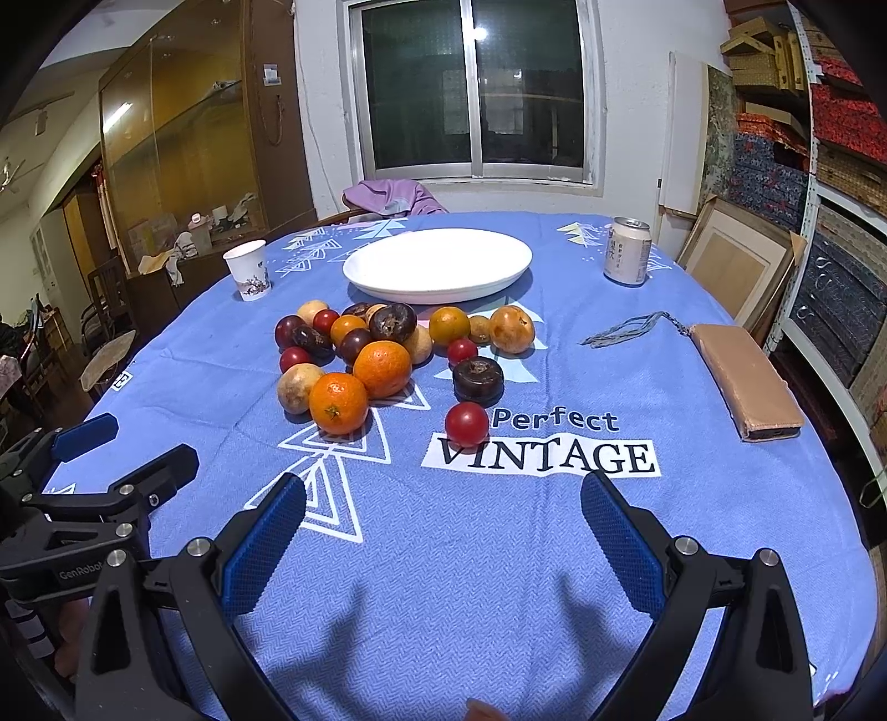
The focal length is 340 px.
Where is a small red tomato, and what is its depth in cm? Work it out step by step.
Position in the image: (466, 424)
Opposite edges: (466, 401), (466, 446)
Size in the image = 446 - 401 = 45 px
Real size: about 3.0 cm
Depth = focal length * real size / size in the image = 340 * 3.0 / 45 = 22.7 cm
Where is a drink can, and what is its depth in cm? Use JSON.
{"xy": [630, 241], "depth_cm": 38.4}
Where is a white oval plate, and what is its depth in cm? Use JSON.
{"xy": [442, 264], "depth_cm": 48.3}
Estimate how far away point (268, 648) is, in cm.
12.4
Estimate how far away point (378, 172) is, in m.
1.485
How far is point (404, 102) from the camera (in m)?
1.238
